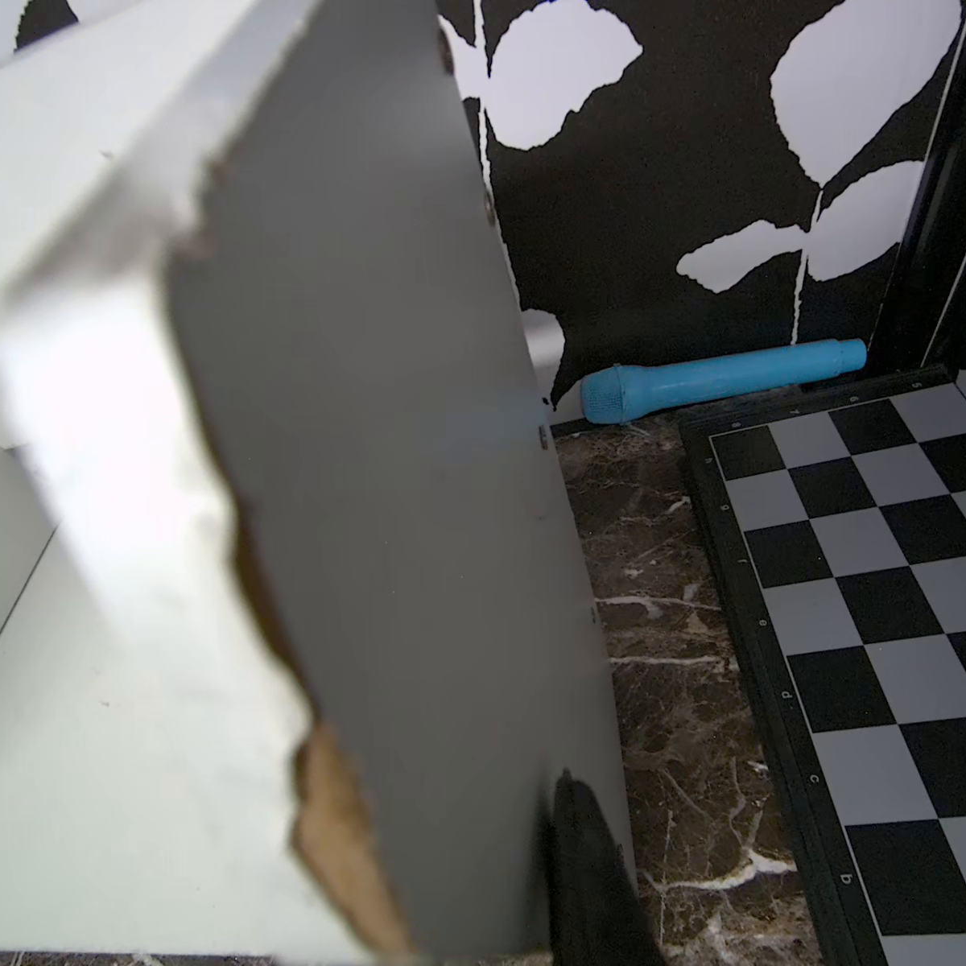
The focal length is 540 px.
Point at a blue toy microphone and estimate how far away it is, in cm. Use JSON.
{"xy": [623, 394], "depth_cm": 45.9}
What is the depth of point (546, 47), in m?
0.312
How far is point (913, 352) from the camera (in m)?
0.438
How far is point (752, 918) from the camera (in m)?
0.280
